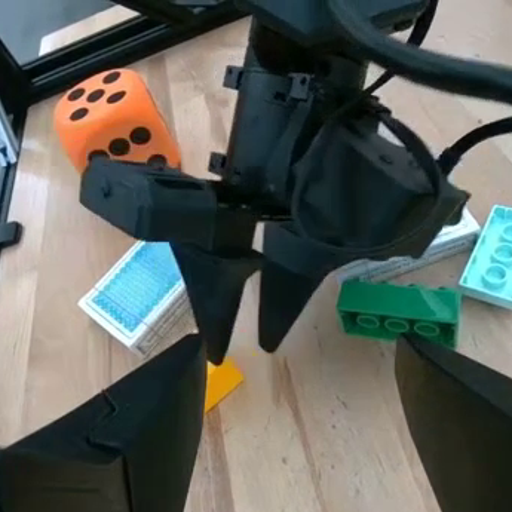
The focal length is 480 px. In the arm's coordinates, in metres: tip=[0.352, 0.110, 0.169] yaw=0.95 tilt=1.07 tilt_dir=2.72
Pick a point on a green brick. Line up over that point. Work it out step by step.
Green brick: pixel (398, 309)
Going straight down, the gripper lands at: (394, 509)
Offset right in the picture ≈ 0.022 m
Offset up in the picture ≈ 0.091 m
Picture right, in the arm's axes = (cos(yaw), sin(yaw)) = (cos(0.95), sin(0.95)) = (0.582, 0.813)
Picture up, in the arm's axes = (-sin(yaw), cos(yaw)) = (-0.813, 0.582)
Move = offset right × picture right + offset up × picture up = 0.022 × (0.582, 0.813) + 0.091 × (-0.813, 0.582) = (-0.061, 0.071) m
Target = tip + move = (0.352, 0.110) + (-0.061, 0.071) = (0.291, 0.181) m
Distance to move = √((-0.061)² + 0.071²) = 0.094 m
Lined up to begin with (within 0.02 m)? 0.094 ≥ 0.02, so no
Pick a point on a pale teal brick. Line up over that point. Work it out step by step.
Pale teal brick: pixel (503, 254)
Going straight down, the gripper lands at: (394, 509)
Offset right in the picture ≈ 0.087 m
Offset up in the picture ≈ 0.129 m
Picture right, in the arm's axes = (cos(yaw), sin(yaw)) = (cos(0.95), sin(0.95)) = (0.582, 0.813)
Picture up, in the arm's axes = (-sin(yaw), cos(yaw)) = (-0.813, 0.582)
Move = offset right × picture right + offset up × picture up = 0.087 × (0.582, 0.813) + 0.129 × (-0.813, 0.582) = (-0.054, 0.146) m
Target = tip + move = (0.352, 0.110) + (-0.054, 0.146) = (0.298, 0.256) m
Distance to move = √((-0.054)² + 0.146²) = 0.156 m
Lined up to begin with (within 0.02 m)? 0.156 ≥ 0.02, so no
